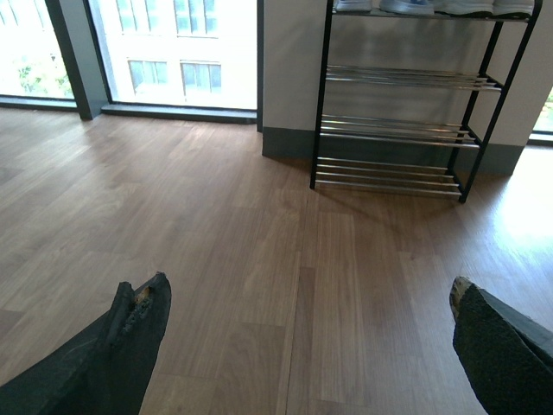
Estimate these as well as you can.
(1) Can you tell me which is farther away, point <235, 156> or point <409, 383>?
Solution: point <235, 156>
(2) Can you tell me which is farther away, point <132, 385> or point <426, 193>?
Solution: point <426, 193>
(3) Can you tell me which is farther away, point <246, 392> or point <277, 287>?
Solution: point <277, 287>
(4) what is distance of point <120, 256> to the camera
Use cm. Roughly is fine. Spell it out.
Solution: eighty-six centimetres
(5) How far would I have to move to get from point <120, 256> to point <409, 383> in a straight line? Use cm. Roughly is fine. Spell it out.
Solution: seventy centimetres
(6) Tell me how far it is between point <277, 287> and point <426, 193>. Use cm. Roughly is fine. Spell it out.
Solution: sixty-five centimetres
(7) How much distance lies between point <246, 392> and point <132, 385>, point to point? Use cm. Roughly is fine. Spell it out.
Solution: fifty-seven centimetres
